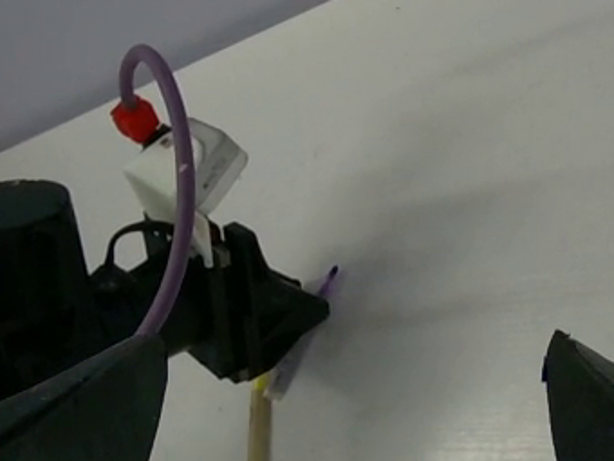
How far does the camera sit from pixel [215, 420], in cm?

54.2 cm

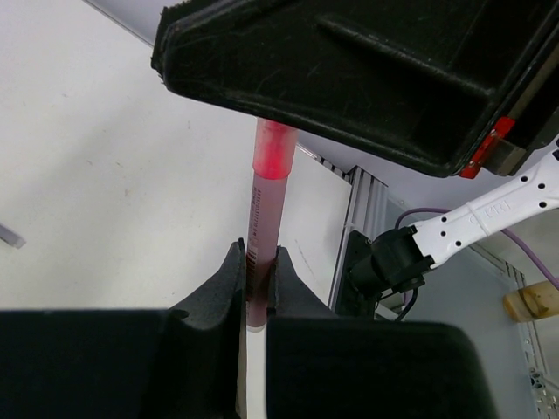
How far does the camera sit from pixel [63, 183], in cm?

42.3 cm

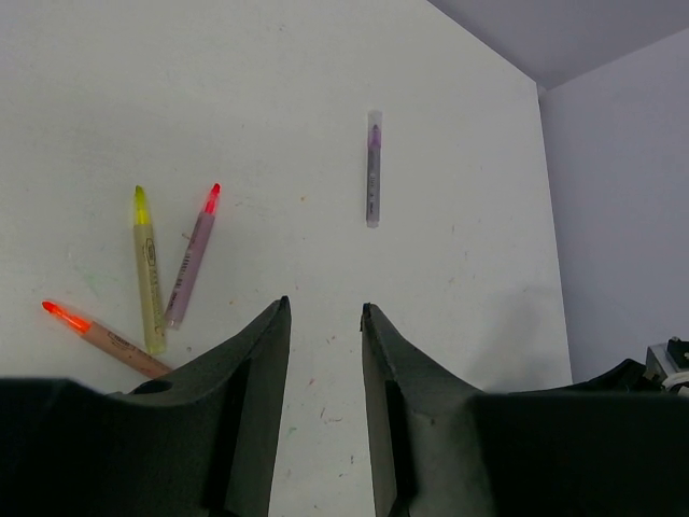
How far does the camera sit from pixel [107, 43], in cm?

27.0 cm

